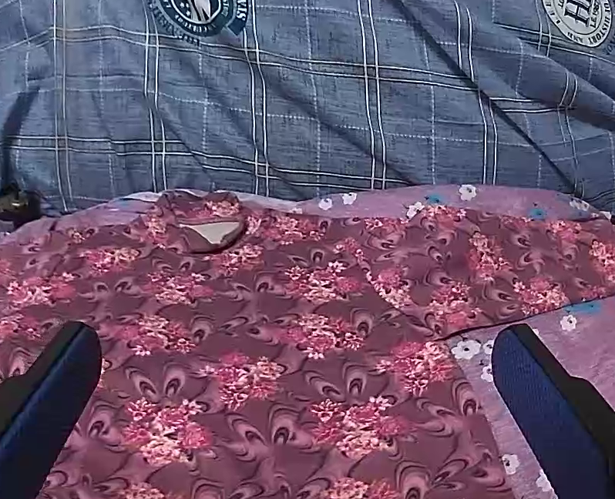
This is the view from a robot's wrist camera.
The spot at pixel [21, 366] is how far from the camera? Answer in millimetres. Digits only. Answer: 352
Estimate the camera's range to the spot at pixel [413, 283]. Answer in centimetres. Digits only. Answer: 47.3
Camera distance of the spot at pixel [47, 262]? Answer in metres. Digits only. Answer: 0.478
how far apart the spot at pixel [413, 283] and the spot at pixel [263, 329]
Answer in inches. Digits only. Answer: 6.2
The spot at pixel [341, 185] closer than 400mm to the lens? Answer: no
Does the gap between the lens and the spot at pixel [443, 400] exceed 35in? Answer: no
